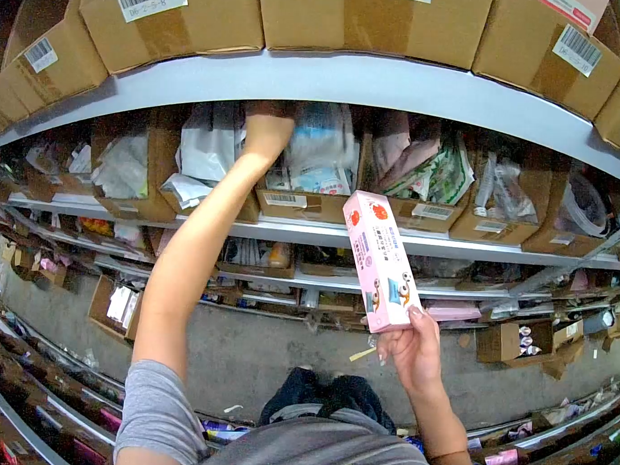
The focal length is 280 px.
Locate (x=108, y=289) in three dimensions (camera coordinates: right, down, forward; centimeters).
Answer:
(-119.1, 33.5, 129.4)

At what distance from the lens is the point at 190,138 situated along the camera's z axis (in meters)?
0.37

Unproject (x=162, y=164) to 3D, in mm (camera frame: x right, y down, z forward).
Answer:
(-227, -104, 376)

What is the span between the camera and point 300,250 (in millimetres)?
663

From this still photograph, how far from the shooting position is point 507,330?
1075mm

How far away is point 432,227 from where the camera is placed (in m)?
0.41

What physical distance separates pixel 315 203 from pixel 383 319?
0.19 metres

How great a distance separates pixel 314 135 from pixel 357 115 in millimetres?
62

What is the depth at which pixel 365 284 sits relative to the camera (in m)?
0.29

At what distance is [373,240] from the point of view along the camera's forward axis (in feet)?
0.98

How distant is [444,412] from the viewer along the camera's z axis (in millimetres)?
257

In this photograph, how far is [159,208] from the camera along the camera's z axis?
395 millimetres

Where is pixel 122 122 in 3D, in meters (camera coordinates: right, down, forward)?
(-0.342, -0.198, 0.391)

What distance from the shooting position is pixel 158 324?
0.24 metres
